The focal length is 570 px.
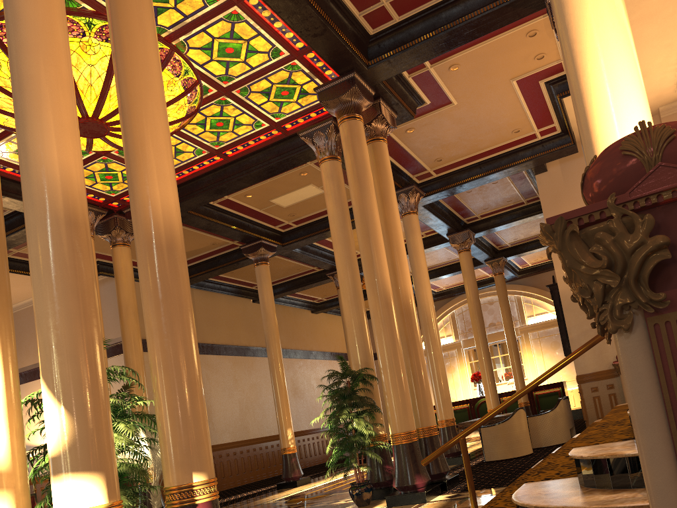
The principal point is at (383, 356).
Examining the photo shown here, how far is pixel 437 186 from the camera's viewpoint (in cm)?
1280

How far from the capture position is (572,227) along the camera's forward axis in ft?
3.71

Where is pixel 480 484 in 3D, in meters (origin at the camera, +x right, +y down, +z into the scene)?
(1.38, 1.80, 8.07)

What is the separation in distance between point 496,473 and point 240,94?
273 inches

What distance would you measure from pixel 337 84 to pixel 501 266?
1257 cm

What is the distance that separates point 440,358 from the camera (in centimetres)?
1192

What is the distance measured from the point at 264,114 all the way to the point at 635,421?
30.1ft

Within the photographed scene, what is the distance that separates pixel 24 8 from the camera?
355cm

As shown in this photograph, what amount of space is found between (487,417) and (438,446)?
3160mm

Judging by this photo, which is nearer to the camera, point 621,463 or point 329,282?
point 621,463

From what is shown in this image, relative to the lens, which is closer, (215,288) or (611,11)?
(611,11)

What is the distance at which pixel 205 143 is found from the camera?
31.5 ft

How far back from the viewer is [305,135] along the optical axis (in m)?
9.18

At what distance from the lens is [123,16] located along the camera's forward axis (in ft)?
14.3

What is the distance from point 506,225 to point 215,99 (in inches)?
386

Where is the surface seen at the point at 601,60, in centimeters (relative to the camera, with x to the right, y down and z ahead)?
(107, -148, 288)

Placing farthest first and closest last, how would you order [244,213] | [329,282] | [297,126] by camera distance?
[329,282] > [244,213] > [297,126]

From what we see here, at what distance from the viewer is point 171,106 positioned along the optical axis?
7847mm

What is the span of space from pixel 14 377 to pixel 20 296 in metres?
14.4

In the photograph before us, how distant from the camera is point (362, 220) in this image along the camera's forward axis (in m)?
7.89

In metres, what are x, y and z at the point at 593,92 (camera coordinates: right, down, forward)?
(1.04, -1.33, 2.91)

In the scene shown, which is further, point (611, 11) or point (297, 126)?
point (297, 126)

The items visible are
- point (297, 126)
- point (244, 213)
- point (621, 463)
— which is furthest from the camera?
point (244, 213)
